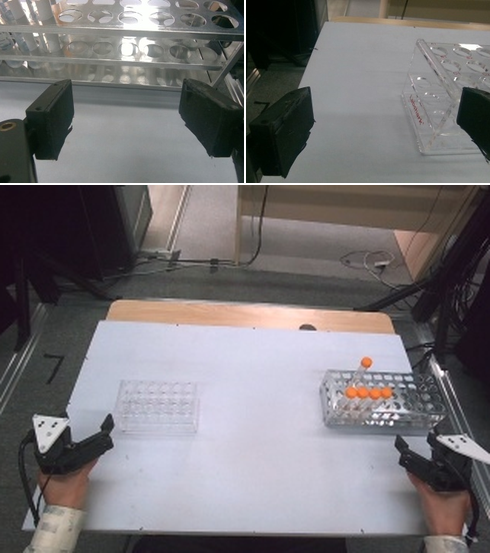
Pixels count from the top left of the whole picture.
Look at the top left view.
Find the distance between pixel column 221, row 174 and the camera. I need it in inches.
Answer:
Around 5.1 in.
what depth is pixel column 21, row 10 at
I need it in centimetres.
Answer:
Around 12.6 cm.
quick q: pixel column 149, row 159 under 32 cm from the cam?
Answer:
Yep.
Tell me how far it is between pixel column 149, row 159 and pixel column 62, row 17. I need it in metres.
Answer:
Around 0.132 m.
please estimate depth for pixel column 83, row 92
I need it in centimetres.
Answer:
Around 17.4 cm.
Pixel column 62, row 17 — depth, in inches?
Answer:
Around 5.0 in.
